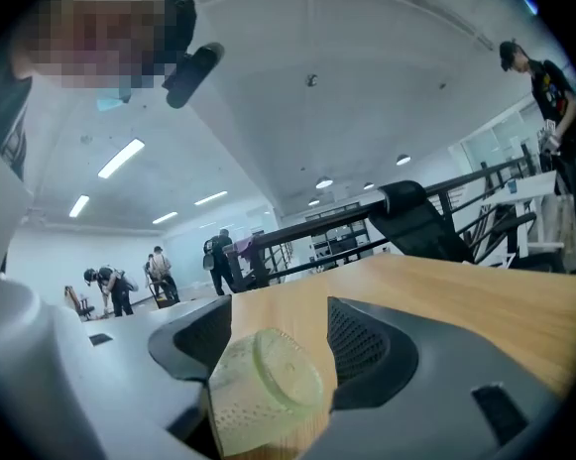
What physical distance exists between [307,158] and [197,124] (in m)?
3.268

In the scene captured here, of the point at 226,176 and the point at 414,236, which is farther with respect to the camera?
the point at 226,176

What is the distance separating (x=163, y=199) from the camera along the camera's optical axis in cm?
436.1

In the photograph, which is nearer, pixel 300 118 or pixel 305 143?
pixel 300 118

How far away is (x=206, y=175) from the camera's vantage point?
4.186 metres

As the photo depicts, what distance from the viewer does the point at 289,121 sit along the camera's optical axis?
2.873 metres

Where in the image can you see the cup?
[264,394]

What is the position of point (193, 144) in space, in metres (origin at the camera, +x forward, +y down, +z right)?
(2.770, -1.983, -2.159)

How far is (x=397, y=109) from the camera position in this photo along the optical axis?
8.904 ft

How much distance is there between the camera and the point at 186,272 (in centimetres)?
525.2

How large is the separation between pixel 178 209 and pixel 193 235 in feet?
4.075

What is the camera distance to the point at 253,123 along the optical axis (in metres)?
2.672

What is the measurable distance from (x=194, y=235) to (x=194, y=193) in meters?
1.704

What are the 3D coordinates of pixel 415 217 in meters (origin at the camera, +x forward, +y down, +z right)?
(0.682, -0.065, 0.707)

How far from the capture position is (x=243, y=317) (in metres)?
0.443

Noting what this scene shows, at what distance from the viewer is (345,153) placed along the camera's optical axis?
4.565 m

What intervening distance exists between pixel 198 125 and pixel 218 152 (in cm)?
105.9

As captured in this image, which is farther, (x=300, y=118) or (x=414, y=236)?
(x=300, y=118)
